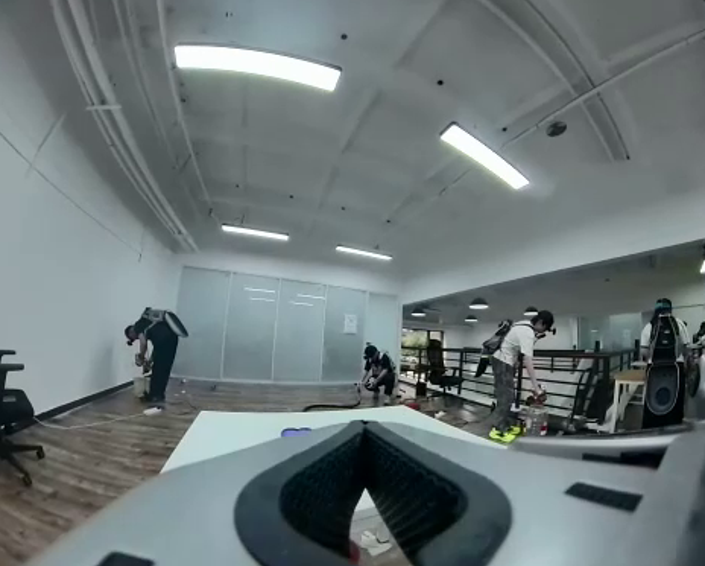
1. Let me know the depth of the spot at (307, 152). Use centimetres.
Approx. 304.7 cm
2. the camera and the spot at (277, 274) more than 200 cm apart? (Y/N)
Y
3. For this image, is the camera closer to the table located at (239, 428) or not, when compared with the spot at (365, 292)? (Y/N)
Y
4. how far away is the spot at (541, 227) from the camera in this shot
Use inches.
Approx. 105.0 in
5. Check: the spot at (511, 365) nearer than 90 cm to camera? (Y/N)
N
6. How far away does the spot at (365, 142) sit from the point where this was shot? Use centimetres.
Approx. 297.4 cm
